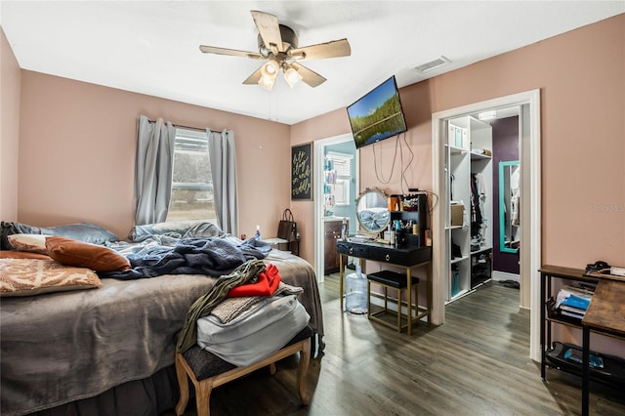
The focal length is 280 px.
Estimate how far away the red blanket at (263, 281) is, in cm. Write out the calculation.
Edges: (228, 297), (274, 264)
Real size ~ 33.2 cm
Size in pixels = sqrt((274 - 228)**2 + (297 - 264)**2) = 57 px
Depth = focal length * real size / size in pixels = 280 * 33.2 / 57 = 163.1 cm
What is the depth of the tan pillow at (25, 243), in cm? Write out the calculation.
Edges: (8, 241), (45, 244)
Real size ~ 26.3 cm
Size in pixels = sqrt((45 - 8)**2 + (244 - 241)**2) = 37 px
Depth = focal length * real size / size in pixels = 280 * 26.3 / 37 = 199.0 cm
